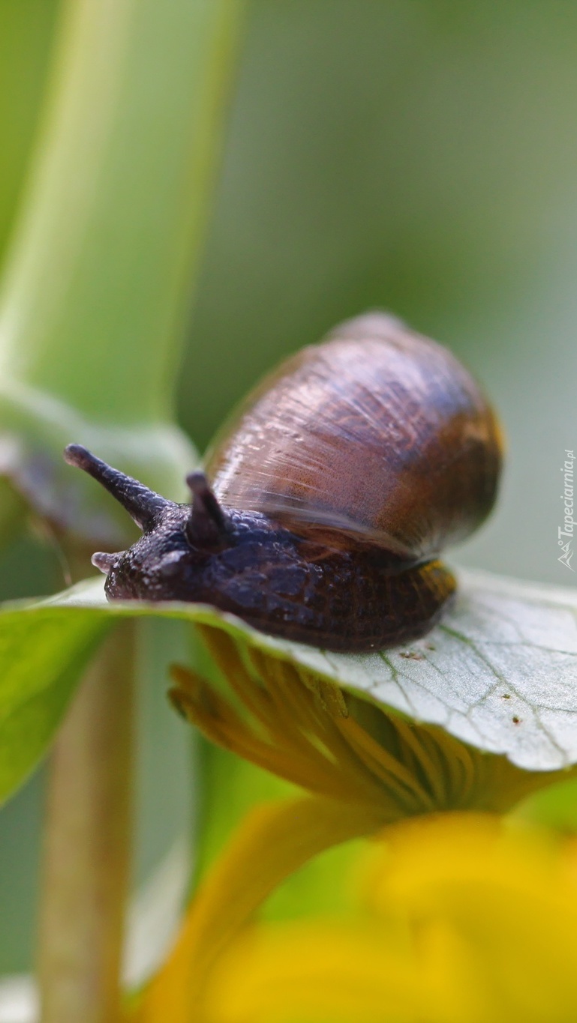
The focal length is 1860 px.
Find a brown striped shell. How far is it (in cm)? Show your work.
Pixel: (366, 442)
Endpoints: (218, 438), (499, 446)
Size in pixels = √((499 − 218)² + (446 − 438)²) = 281 px
Actual size ≈ 1.1 cm
Depth = focal length × actual size ÷ size in pixels = 1860 × 1.1 ÷ 281 = 7.3 cm
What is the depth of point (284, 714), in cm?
6.6
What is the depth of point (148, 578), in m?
0.068
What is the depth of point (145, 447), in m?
0.076
